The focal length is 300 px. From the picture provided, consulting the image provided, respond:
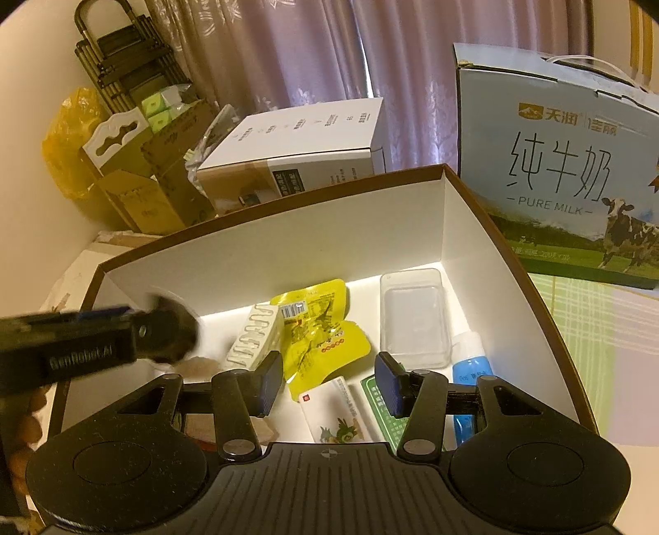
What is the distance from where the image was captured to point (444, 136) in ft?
3.533

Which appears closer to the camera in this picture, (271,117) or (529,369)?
(529,369)

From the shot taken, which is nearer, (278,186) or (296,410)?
(296,410)

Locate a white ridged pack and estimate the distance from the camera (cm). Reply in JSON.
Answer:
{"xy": [251, 340], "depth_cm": 24.6}

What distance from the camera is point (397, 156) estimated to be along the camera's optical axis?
1233mm

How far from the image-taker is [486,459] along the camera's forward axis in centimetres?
4.9

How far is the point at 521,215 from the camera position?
22.4 cm

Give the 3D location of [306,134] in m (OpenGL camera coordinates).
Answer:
(-0.021, 0.141, -0.267)

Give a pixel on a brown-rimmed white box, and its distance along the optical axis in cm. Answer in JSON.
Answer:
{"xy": [288, 243], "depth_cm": 26.4}

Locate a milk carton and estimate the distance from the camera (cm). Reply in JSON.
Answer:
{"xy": [556, 173], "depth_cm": 17.9}

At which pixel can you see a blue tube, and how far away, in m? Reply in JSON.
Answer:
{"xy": [470, 366], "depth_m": 0.208}

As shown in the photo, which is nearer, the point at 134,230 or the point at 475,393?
the point at 475,393

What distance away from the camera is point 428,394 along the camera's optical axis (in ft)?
0.261

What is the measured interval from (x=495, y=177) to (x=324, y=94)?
47.34 inches

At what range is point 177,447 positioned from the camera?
53 millimetres

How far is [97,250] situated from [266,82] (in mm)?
1086

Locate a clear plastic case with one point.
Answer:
(412, 317)

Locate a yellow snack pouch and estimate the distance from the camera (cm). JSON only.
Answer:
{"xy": [319, 325], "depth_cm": 26.6}

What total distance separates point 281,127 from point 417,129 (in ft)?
3.371

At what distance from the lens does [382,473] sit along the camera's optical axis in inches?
1.94

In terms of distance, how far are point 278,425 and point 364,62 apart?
1.195 metres

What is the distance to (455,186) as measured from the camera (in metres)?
0.210

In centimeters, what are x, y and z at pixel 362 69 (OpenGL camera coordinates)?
(12.8, 81.7, -96.0)
